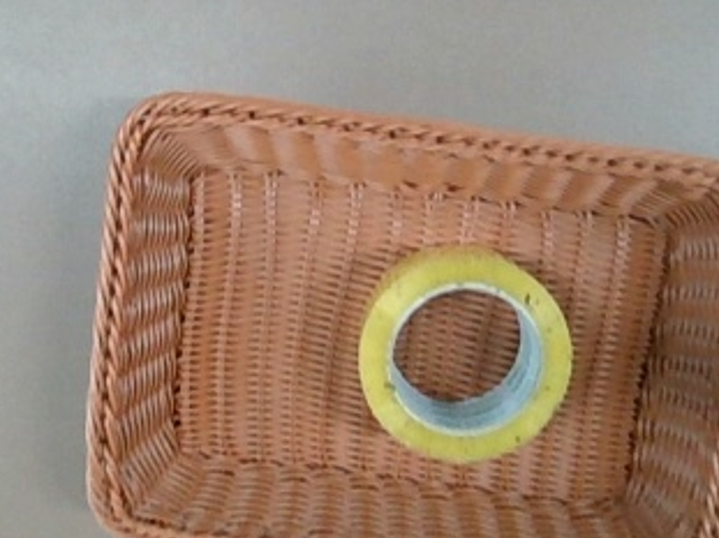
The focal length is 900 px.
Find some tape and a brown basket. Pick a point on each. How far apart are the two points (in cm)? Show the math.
Tape: at (468, 430), depth ≈ 48.6 cm
Brown basket: at (257, 215), depth ≈ 52.1 cm
Difference across the image ≈ 16.6 cm
Depth difference = 52.1 - 48.6 = 3.5 cm
Straight-line distance = sqrt(difference across the image^2 + depth difference^2) = sqrt(16.6^2 + 3.5^2) = 17.0 cm
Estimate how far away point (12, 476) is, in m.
0.550
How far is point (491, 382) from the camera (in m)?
0.533
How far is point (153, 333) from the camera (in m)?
0.511
